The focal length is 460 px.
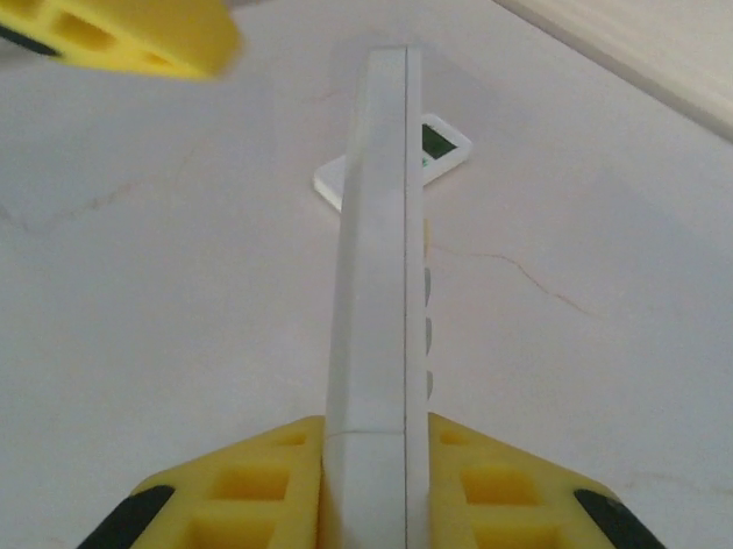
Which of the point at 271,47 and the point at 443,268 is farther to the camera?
the point at 271,47

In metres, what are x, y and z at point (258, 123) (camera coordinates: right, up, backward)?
(-0.092, 0.129, -0.389)

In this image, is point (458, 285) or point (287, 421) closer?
point (287, 421)

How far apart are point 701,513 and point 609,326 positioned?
0.113 m

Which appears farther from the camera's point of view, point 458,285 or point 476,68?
point 476,68

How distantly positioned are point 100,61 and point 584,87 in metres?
0.487

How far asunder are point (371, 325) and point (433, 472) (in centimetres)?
2.5

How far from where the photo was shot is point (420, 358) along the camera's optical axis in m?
0.073

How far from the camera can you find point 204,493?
6.2cm

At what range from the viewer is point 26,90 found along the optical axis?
0.387 metres

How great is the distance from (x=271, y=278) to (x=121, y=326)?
94 millimetres

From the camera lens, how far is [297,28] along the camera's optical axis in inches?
19.01

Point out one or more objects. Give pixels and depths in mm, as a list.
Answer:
- remote [374,227]: 85 mm

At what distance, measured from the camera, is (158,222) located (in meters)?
0.319

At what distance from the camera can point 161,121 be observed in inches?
14.95

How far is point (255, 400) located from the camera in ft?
0.836

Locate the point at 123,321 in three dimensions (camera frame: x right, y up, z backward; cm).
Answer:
(-14.7, -2.8, -27.4)

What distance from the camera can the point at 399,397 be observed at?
0.231ft
